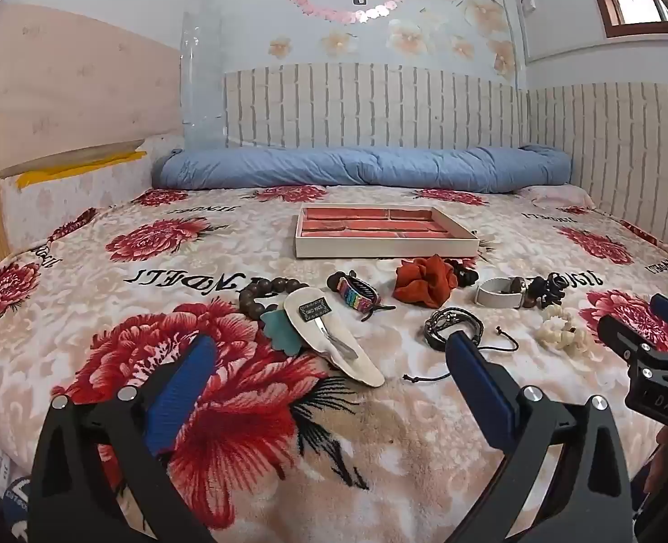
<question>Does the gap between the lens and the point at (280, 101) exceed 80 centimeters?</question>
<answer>yep</answer>
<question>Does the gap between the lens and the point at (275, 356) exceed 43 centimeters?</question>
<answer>nope</answer>
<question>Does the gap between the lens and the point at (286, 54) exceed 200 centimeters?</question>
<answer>nope</answer>
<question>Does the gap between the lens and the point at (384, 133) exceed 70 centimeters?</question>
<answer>yep</answer>
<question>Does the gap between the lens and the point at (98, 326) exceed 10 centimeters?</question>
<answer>yep</answer>
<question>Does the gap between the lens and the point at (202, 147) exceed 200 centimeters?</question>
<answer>nope</answer>
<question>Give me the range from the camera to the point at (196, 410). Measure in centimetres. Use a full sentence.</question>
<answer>The camera sees the point at (196, 410) at a depth of 17.4 centimeters.</answer>
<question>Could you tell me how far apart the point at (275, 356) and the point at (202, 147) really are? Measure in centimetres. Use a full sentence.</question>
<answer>The vector from the point at (275, 356) to the point at (202, 147) has a length of 153.8 centimeters.</answer>
